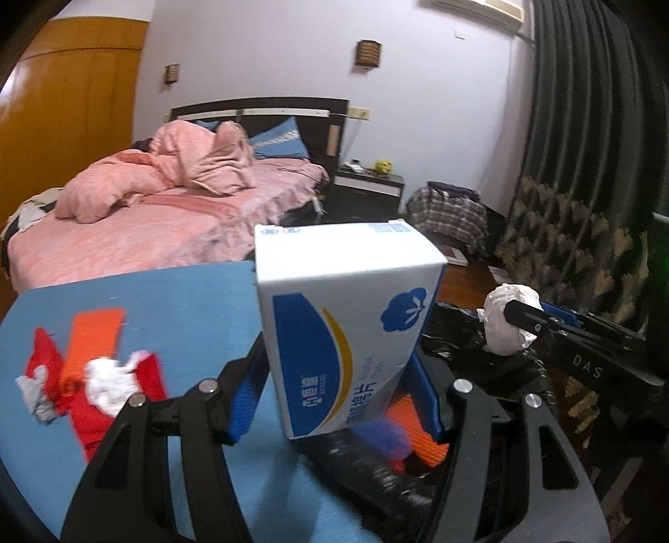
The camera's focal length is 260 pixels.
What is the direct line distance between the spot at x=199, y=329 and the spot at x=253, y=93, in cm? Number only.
238.1
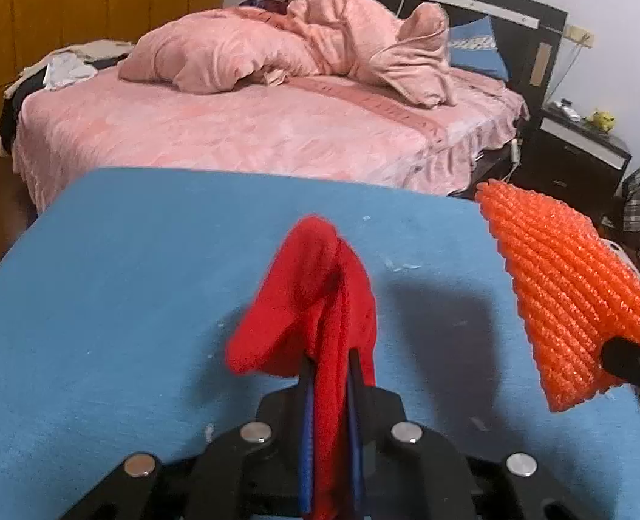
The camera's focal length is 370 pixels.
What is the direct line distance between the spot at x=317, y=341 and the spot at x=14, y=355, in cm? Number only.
23.4
